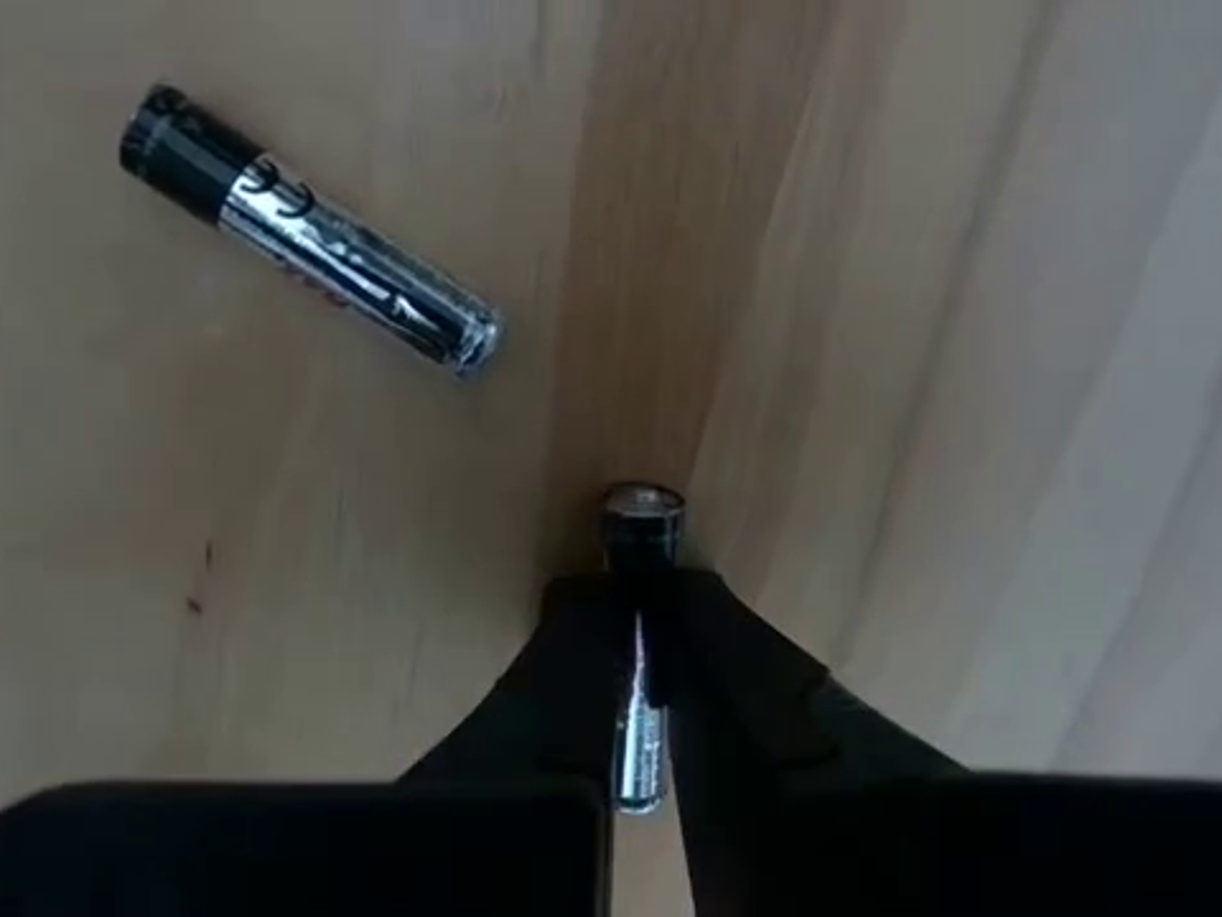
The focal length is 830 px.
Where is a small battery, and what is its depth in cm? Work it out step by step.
Position in the image: (207, 166)
Edges: (134, 118), (486, 357)
Apparent size = √((486 - 134)² + (357 - 118)²) = 425 px
True size ≈ 4.2 cm
Distance from the camera = focal length × true size / apparent size = 830 × 4.2 / 425 = 8.2 cm
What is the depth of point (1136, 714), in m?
0.110
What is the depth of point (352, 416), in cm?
9.5
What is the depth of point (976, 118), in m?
0.087
